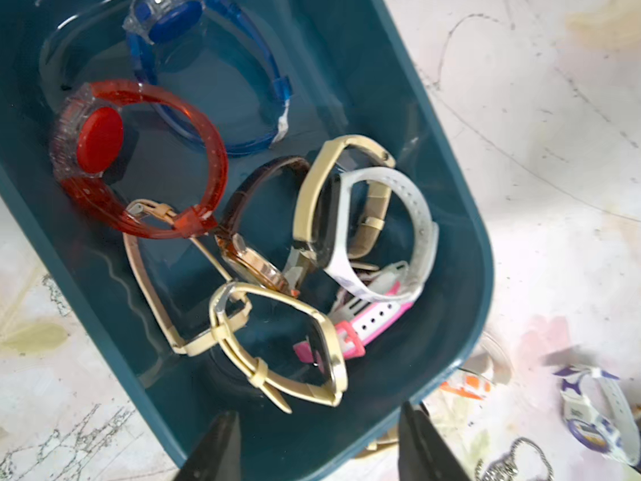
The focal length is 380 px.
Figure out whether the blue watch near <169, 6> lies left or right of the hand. Left.
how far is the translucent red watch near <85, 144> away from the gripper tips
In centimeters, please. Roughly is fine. Something like 15 centimeters.
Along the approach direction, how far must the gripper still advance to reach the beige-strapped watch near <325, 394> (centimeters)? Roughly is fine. Close to 6 centimeters.
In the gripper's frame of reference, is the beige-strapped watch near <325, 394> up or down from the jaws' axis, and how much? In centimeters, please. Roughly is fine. Shift 6 centimeters down.
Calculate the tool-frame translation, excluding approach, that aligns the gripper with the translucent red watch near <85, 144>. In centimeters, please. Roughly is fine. You'd move 10 centimeters left and 4 centimeters up.
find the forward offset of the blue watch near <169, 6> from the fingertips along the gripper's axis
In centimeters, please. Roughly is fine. I'd say 13 centimeters.
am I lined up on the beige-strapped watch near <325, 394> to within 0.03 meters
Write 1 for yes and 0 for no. 0
